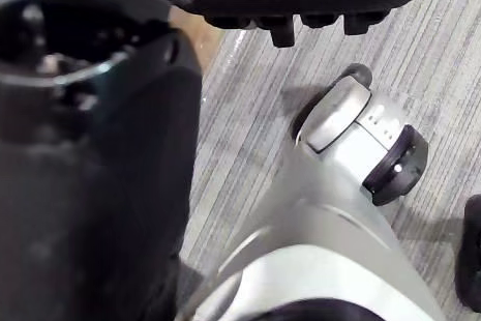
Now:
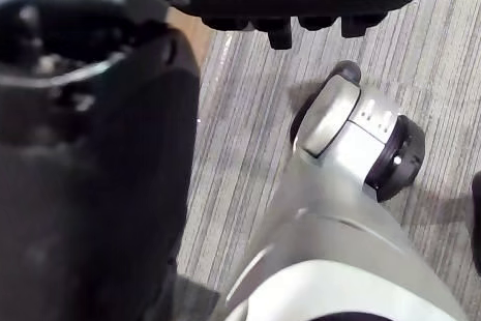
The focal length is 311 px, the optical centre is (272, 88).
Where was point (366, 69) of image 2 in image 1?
[378, 76]
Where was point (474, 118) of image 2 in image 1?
[477, 141]
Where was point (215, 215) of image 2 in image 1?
[205, 197]
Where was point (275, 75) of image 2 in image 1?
[287, 67]
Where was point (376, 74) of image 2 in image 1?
[386, 82]
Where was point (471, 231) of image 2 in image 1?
[456, 253]
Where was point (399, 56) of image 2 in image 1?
[413, 68]
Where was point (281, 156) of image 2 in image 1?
[280, 148]
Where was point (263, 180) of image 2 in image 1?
[258, 168]
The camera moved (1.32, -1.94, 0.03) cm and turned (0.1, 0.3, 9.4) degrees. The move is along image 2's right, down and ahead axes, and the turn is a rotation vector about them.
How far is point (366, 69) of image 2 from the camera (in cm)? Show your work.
In image 1: (378, 76)
Lens distortion: small
Without the rotation = (378, 76) rotated by (-0.1, -0.3, -9.4) degrees = (373, 60)
Parallax in y = 60 − 69 = -9 px, too small to triangulate
Depth by eye ≈ 61.6 cm
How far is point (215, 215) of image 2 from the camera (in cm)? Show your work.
In image 1: (205, 197)
Lens distortion: small
Without the rotation = (205, 197) rotated by (-0.1, -0.3, -9.4) degrees = (222, 207)
Parallax in y = 207 − 215 = -8 px, too small to triangulate
Depth by eye ≈ 64.8 cm
